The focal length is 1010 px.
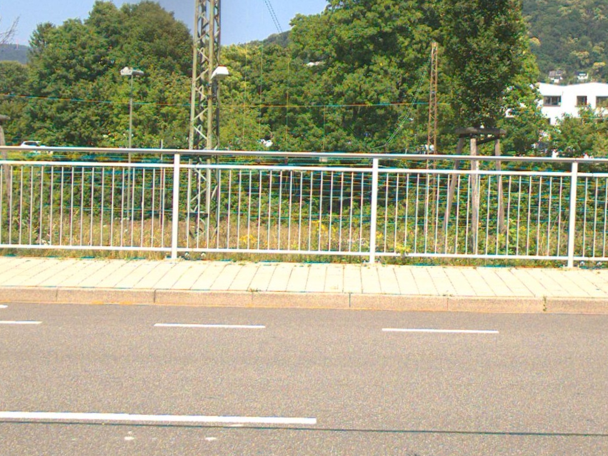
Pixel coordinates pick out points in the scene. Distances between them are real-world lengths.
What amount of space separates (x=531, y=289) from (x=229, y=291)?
3.10 m

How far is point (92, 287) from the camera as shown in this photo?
10.5 m

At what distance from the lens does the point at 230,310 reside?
9.26 metres

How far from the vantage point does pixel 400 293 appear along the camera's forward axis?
10.3 m

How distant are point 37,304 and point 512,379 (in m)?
4.89

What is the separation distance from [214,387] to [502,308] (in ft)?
14.3

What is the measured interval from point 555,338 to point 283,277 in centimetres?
362

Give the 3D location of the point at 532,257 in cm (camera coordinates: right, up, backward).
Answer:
(296, -36, -1297)

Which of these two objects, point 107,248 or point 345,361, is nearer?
point 345,361

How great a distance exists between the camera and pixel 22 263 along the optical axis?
37.6 ft

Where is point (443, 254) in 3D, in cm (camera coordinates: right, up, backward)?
(178, -33, -1286)

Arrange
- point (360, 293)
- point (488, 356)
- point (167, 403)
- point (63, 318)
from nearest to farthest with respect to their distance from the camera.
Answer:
point (167, 403) < point (488, 356) < point (63, 318) < point (360, 293)

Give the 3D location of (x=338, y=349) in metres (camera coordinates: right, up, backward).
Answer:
(0.25, -0.83, -7.29)

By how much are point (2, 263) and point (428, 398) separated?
692 centimetres

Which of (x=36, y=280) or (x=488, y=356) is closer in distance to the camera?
(x=488, y=356)

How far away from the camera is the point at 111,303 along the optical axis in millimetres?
9536

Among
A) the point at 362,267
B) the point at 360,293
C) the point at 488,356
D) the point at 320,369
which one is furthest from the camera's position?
the point at 362,267

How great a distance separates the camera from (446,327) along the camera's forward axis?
27.7 ft

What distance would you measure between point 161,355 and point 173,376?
0.59m

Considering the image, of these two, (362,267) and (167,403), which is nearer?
(167,403)

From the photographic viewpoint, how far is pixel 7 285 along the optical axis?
1053 cm

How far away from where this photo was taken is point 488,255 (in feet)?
43.3

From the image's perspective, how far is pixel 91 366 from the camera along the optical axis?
6.70 m
